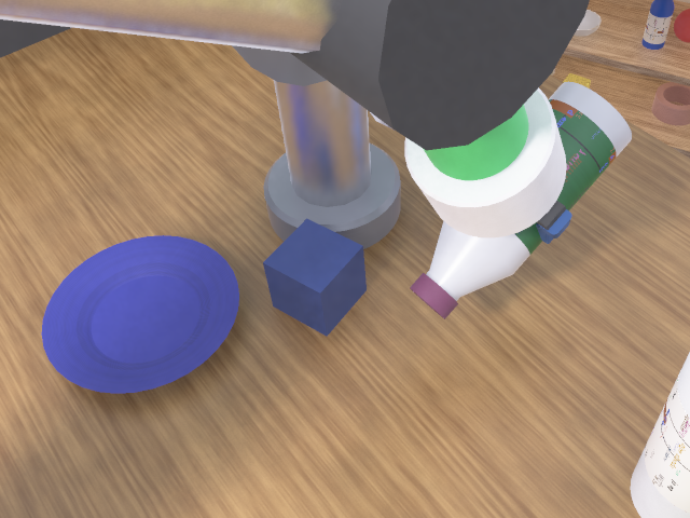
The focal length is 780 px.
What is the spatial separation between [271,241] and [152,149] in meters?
0.17

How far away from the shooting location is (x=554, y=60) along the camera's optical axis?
0.963 feet

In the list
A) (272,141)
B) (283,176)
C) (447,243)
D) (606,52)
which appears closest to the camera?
(447,243)

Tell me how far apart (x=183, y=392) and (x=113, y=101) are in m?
0.35

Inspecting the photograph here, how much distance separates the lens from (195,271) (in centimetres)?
59.7

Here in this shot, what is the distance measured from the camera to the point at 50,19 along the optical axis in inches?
8.05

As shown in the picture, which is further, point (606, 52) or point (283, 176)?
point (606, 52)

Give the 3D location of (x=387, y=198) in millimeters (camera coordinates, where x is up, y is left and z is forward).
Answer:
(47, -33, 599)

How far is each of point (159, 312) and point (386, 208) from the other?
187 mm

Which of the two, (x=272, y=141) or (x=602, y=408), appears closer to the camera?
(x=602, y=408)

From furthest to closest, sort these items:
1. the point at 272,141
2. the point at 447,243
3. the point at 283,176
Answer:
the point at 272,141 > the point at 283,176 > the point at 447,243

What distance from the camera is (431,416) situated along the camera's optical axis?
1.684 feet

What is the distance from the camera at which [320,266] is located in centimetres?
53.9

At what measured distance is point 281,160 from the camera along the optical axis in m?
0.64

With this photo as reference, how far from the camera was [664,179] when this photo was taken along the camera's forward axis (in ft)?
2.10

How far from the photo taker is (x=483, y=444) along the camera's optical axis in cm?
49.8

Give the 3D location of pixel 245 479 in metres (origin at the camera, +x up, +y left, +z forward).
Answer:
(-0.139, 0.063, 0.494)

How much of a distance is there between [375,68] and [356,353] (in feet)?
1.11

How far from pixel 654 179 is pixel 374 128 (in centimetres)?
24.5

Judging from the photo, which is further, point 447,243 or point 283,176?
point 283,176

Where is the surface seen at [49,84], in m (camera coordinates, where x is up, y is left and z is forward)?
(0.173, 0.294, 0.785)

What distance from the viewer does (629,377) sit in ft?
1.71

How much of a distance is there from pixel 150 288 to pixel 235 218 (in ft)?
0.31
